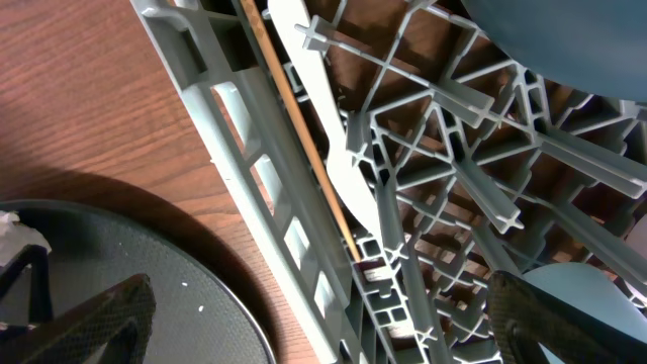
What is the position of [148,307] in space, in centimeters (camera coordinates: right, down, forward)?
(-4.8, 3.5, 9.0)

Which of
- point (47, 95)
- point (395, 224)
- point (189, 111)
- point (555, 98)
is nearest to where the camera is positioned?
point (189, 111)

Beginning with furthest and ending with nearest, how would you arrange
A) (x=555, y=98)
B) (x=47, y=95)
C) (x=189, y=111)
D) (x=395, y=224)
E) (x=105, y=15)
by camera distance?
(x=47, y=95)
(x=105, y=15)
(x=555, y=98)
(x=395, y=224)
(x=189, y=111)

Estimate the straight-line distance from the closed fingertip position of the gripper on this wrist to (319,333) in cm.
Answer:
9.0

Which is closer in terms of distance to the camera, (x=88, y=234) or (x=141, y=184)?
(x=141, y=184)

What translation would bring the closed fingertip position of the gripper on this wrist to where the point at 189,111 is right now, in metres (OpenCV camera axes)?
(-0.054, -0.063, 0.042)

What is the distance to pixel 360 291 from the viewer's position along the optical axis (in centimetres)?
26.0

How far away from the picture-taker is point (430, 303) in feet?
0.64

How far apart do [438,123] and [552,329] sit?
6.16 inches

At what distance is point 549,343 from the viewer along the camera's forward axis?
2.71 inches

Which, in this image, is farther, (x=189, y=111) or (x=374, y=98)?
(x=374, y=98)

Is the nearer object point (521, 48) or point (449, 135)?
point (521, 48)

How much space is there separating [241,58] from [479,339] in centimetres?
29.1

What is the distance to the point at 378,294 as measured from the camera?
0.27 meters

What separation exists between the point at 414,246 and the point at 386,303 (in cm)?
5.3

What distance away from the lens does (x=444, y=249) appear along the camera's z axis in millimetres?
255

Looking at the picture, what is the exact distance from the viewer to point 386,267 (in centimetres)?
26.2

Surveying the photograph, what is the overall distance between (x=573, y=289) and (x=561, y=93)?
11.4 cm

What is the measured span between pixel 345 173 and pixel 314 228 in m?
0.04

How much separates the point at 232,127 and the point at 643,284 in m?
0.22

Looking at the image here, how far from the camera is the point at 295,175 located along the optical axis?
0.20 meters

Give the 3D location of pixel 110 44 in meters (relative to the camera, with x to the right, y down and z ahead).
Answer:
(-0.148, -0.096, 0.229)

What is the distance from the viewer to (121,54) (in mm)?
231

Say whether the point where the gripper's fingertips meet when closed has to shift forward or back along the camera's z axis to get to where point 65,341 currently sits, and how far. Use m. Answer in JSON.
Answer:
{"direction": "back", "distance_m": 0.031}

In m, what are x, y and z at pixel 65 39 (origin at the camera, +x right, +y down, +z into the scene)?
(-0.183, -0.100, 0.232)

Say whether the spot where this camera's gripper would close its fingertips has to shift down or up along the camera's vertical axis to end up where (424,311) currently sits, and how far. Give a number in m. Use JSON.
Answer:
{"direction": "down", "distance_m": 0.038}

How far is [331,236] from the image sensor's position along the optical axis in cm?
23.0
